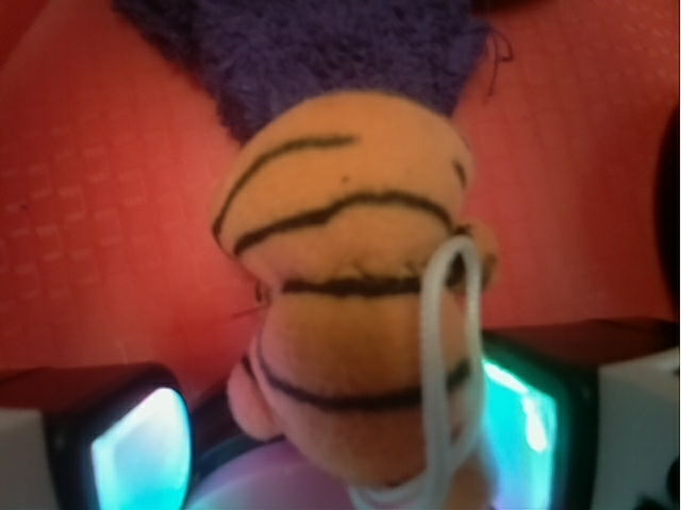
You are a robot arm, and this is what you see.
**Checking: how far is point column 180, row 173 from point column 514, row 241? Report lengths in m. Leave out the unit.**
0.085

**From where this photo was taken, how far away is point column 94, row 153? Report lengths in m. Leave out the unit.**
0.084

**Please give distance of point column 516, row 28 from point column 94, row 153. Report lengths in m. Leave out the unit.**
0.115

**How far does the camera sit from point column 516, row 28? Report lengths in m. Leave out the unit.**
0.087

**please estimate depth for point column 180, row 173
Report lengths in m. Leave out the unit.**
0.085

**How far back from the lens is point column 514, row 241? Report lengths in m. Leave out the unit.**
0.087

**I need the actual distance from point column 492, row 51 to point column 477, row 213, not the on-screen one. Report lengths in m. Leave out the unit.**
0.043

